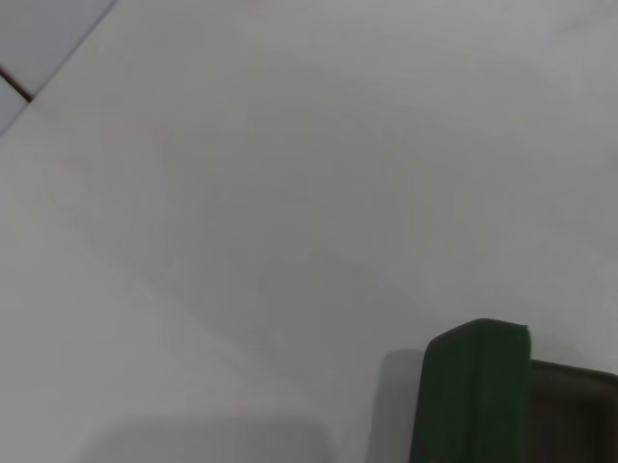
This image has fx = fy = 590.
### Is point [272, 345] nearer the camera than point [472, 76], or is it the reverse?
point [272, 345]

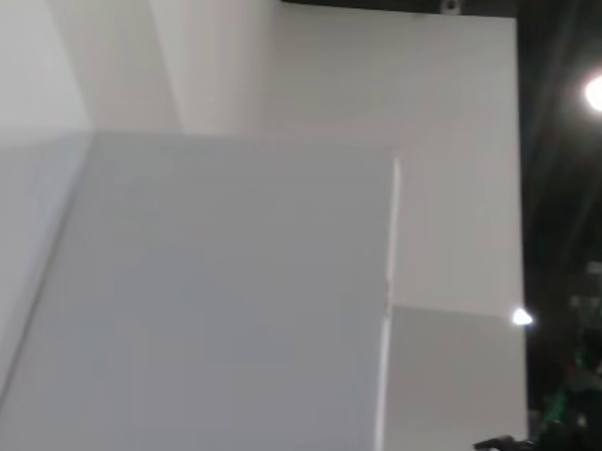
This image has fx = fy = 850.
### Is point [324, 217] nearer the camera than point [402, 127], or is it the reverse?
point [324, 217]

